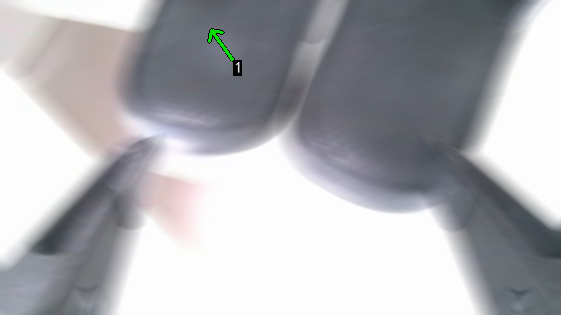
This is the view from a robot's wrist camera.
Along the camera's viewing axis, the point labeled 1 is 6.9 in out.
